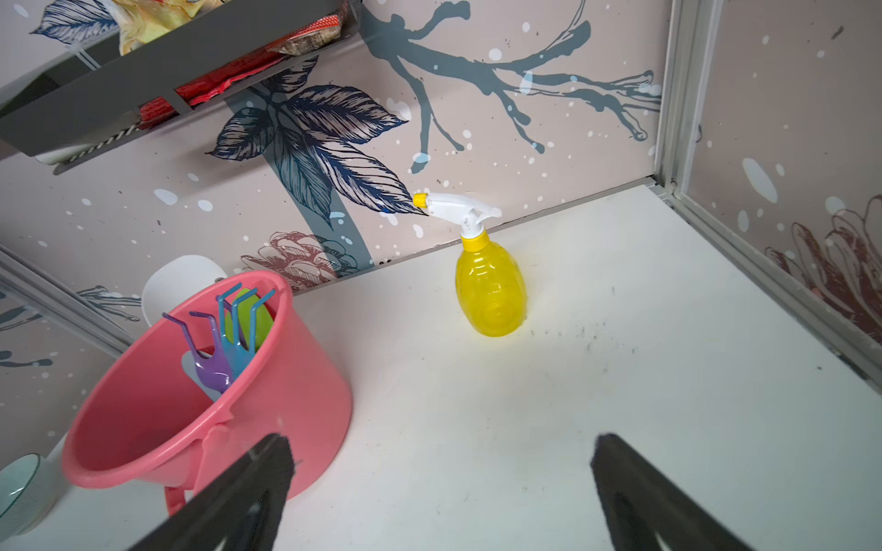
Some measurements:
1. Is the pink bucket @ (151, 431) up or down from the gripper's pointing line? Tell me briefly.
Move down.
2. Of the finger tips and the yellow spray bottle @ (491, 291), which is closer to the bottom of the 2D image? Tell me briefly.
The finger tips are closer to the bottom edge than the yellow spray bottle @ (491, 291).
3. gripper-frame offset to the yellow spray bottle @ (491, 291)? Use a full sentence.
It's 5.5 cm to the right, 9.4 cm down and 25.5 cm forward in the gripper's frame.
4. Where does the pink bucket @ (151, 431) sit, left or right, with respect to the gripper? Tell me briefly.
Left, judging by the image.
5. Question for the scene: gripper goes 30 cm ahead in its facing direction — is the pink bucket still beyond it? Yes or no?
No
